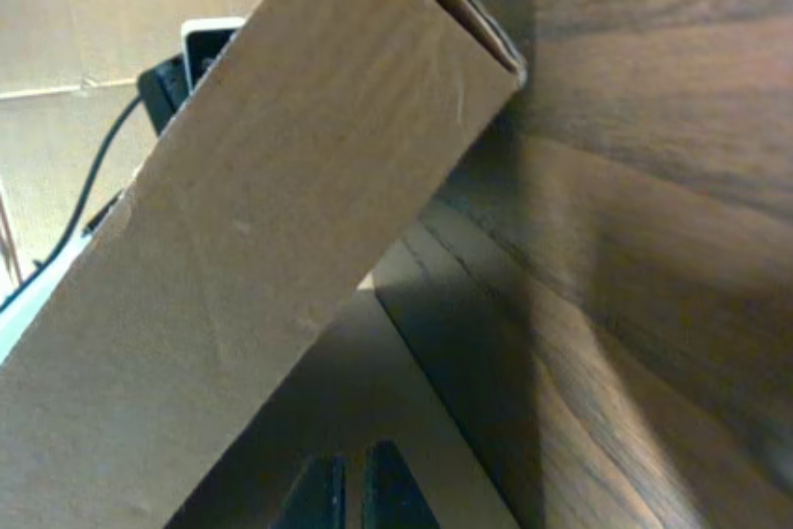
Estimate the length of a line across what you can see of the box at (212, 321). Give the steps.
Real size ≈ 3.5 cm
Edges: (99, 231), (283, 378)
Size in pixels = sqrt((283 - 99)^2 + (378 - 231)^2) = 236 px
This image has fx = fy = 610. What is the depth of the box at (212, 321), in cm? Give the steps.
Distance from the camera = focal length * real size / size in pixels = 610 * 3.5 / 236 = 9.0 cm
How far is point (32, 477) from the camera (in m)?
0.094
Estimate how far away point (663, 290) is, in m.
0.069
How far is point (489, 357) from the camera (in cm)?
13.7
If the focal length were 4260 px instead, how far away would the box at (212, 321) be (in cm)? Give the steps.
Distance from the camera = focal length * real size / size in pixels = 4260 * 3.5 / 236 = 63.2 cm
